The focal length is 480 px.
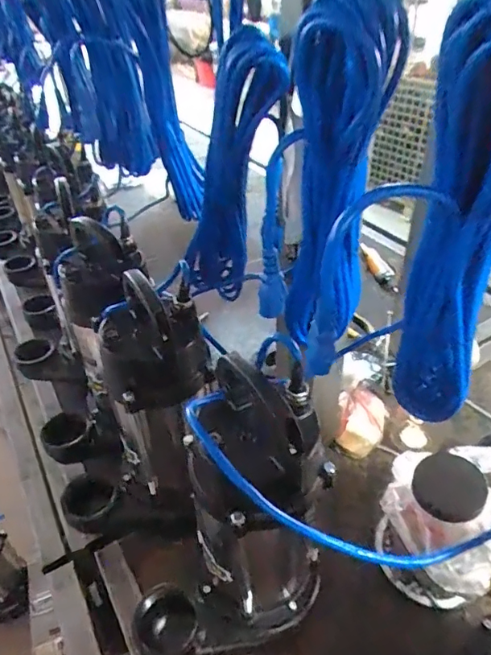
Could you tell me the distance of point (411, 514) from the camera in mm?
586

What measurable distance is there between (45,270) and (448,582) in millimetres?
706

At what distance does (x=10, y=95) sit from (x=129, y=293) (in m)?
0.956

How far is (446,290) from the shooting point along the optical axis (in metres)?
0.358

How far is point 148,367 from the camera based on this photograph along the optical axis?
0.512 m

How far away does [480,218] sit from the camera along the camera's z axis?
1.002ft

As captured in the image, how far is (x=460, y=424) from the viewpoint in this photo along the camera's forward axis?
79.9cm

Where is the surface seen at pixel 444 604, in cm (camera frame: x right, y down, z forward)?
(26.0, 36.1, 62.7)

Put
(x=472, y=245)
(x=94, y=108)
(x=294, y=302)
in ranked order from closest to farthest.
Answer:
(x=472, y=245)
(x=294, y=302)
(x=94, y=108)

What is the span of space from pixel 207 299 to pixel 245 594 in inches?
27.12

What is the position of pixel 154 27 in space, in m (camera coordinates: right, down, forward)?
(-0.127, -0.418, 0.671)

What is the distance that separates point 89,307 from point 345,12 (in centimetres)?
46.3

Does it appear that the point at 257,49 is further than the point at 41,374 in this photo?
No

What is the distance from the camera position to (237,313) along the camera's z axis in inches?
44.20

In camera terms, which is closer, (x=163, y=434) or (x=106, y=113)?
(x=163, y=434)

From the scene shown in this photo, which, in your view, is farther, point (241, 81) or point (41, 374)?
point (41, 374)

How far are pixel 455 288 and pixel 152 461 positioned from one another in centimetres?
42.2

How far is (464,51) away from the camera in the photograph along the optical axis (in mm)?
248

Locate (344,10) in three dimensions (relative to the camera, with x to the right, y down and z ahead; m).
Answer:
(0.062, -0.201, 0.304)

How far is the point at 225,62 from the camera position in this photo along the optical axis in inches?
17.89

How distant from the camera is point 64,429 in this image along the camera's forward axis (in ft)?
2.461

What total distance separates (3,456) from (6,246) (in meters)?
1.157

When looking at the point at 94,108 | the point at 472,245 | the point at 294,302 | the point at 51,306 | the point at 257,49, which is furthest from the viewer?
the point at 51,306
